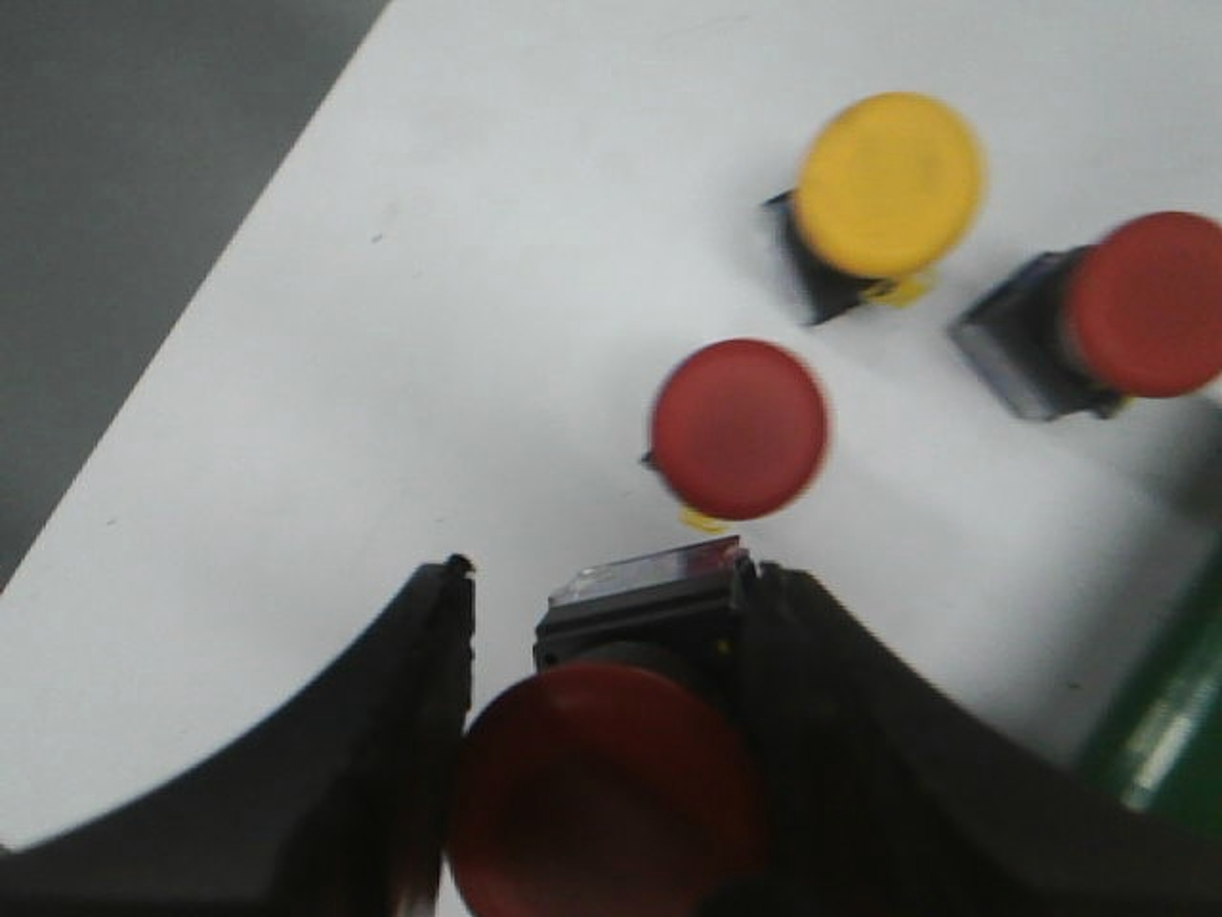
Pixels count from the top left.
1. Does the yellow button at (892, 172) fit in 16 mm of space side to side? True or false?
False
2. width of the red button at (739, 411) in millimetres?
Roughly 37 mm
